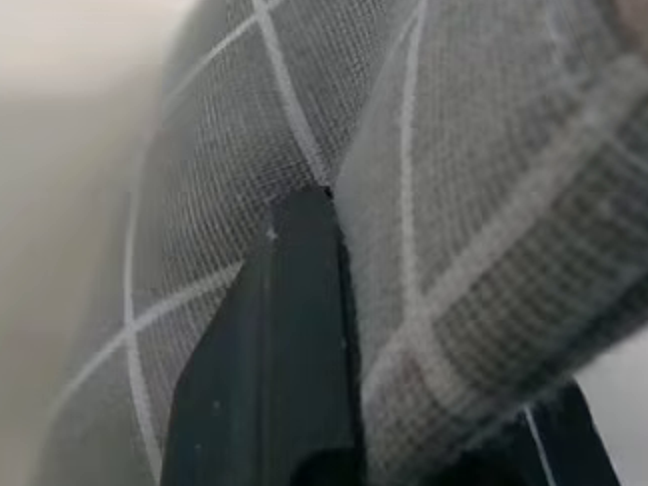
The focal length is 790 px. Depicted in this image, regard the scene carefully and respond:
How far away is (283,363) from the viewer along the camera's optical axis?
6.1 centimetres

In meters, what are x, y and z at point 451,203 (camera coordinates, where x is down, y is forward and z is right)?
(-0.003, 0.061, 0.010)

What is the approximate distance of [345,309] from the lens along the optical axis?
0.219 feet

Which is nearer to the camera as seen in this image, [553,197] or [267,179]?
[553,197]

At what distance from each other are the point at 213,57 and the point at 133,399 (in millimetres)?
52

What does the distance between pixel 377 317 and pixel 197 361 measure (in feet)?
0.050

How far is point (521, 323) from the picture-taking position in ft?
0.189

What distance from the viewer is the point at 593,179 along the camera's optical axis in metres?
0.056

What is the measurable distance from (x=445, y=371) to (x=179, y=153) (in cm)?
6.6

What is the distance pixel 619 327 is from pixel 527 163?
0.014 metres

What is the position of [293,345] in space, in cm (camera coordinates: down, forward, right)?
(0.8, 6.2, -0.2)

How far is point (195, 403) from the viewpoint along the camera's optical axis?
0.062m

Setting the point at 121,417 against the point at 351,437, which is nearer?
the point at 351,437

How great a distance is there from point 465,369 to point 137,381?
0.169 feet

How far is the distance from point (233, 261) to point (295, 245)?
28 millimetres

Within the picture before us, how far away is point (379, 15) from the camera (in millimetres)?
92

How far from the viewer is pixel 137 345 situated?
10.0 centimetres

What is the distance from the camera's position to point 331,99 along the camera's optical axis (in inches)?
3.82

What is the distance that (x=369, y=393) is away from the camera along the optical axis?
62 mm

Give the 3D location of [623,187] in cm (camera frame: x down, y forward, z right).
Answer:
(-0.4, 5.6, 2.1)

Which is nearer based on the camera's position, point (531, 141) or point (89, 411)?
point (531, 141)
